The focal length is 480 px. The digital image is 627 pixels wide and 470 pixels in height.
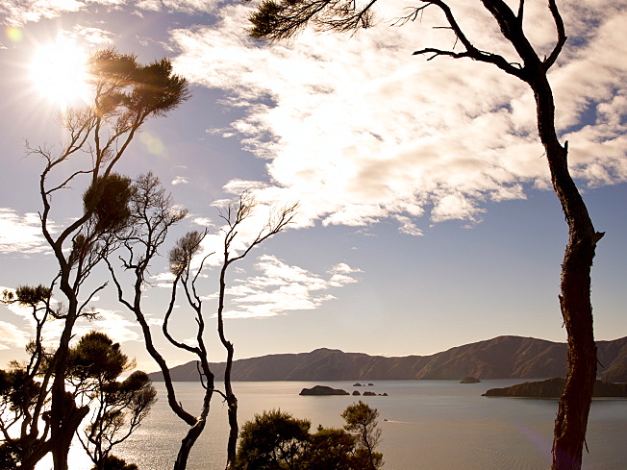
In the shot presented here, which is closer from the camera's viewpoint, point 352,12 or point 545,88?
point 545,88

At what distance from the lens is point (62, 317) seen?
31.6 feet

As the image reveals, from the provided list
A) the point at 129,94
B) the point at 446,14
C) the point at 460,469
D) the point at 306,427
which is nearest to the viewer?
the point at 446,14

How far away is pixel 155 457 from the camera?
4870cm

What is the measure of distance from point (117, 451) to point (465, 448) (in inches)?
1571

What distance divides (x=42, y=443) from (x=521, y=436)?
219 feet

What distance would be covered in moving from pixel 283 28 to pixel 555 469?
15.5 ft

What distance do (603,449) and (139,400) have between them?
54.0m

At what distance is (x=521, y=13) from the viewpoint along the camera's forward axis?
395 cm

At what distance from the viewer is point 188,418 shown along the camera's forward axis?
25.1 feet

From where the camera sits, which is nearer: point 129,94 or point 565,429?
point 565,429

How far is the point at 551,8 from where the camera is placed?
3.98m

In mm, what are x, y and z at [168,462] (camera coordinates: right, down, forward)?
(-14180, 22053, 45070)

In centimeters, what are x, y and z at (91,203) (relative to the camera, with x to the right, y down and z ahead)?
(-446, -64, 906)

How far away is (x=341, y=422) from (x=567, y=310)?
71363 millimetres

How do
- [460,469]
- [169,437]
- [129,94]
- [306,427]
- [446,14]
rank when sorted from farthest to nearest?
[169,437] → [460,469] → [306,427] → [129,94] → [446,14]

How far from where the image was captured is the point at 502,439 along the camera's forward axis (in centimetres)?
6137

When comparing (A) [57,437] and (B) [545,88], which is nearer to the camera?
(B) [545,88]

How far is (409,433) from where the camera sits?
65.2 m

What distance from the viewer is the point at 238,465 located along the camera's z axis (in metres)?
16.5

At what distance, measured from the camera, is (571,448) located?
3.31 meters

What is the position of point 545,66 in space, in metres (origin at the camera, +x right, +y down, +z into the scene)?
(1.78, -1.31, 3.94)

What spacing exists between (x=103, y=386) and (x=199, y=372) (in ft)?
13.2
